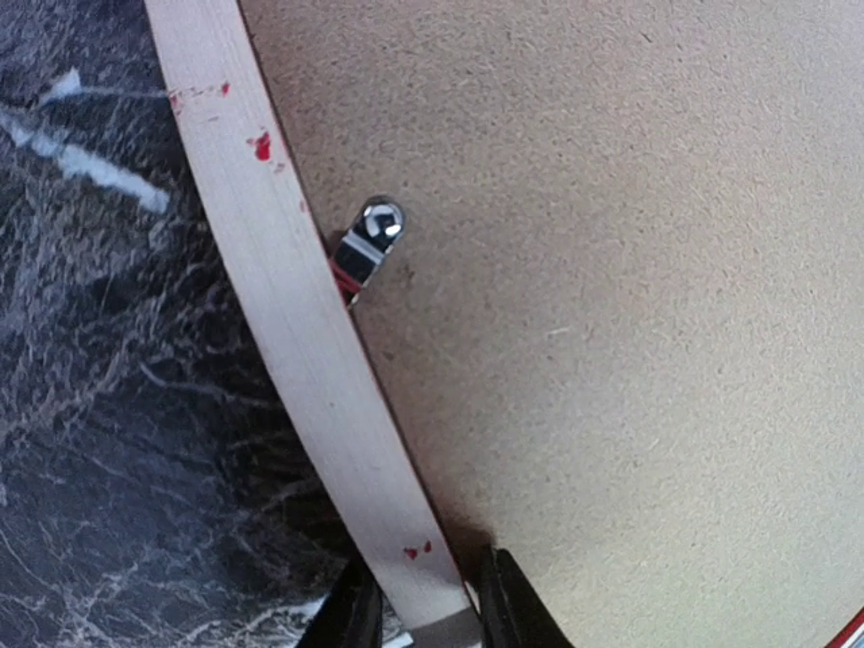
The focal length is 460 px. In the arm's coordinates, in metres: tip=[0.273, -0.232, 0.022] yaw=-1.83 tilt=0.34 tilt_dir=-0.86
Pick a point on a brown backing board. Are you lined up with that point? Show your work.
Brown backing board: at (610, 317)
Spot straight below the gripper: (431, 571)
Offset right in the picture ≈ 0.038 m
Offset up in the picture ≈ 0.055 m
Picture right, in the arm's axes = (cos(yaw), sin(yaw)) = (cos(-1.83), sin(-1.83)) = (-0.256, -0.967)
Picture up, in the arm's axes = (-sin(yaw), cos(yaw)) = (0.967, -0.256)
Move = offset right · picture right + offset up · picture up = 0.038 · (-0.256, -0.967) + 0.055 · (0.967, -0.256) = (0.043, -0.051) m
Goal = tip + move = (0.273, -0.232) + (0.043, -0.051) = (0.316, -0.283) m
Length of the move = √(0.043² + (-0.051)²) = 0.067 m
Lined up (within 0.02 m)? 0.067 ≥ 0.02, so no
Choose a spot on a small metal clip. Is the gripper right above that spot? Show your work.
Small metal clip: at (373, 235)
Spot straight below the gripper: (431, 571)
Offset right in the picture ≈ -0.009 m
Offset up in the picture ≈ 0.071 m
Picture right, in the arm's axes = (cos(yaw), sin(yaw)) = (cos(-1.83), sin(-1.83)) = (-0.256, -0.967)
Picture up, in the arm's axes = (-sin(yaw), cos(yaw)) = (0.967, -0.256)
Move = offset right · picture right + offset up · picture up = -0.009 · (-0.256, -0.967) + 0.071 · (0.967, -0.256) = (0.071, -0.009) m
Goal = tip + move = (0.273, -0.232) + (0.071, -0.009) = (0.344, -0.241) m
Length of the move = √(0.071² + (-0.009)²) = 0.072 m
Lined up (within 0.02 m)? 0.072 ≥ 0.02, so no
